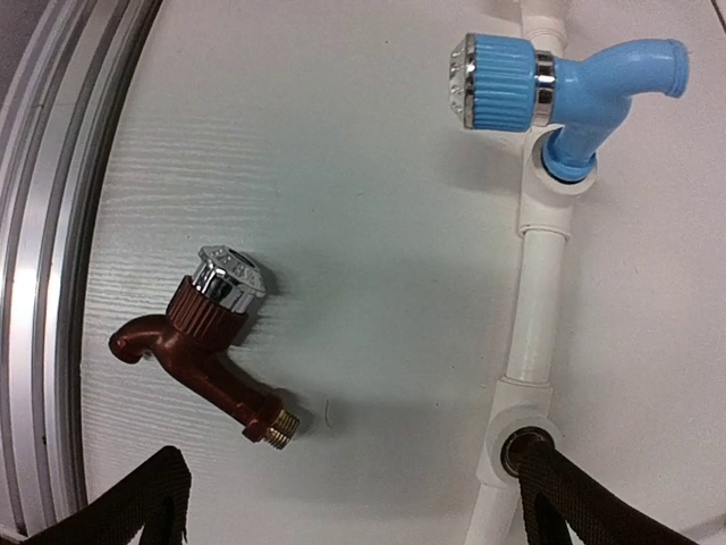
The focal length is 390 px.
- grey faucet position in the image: not in this picture
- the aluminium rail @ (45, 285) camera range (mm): 179
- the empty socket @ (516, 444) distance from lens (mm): 165
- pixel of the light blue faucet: (567, 85)
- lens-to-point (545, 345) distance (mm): 200
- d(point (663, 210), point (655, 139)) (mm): 68
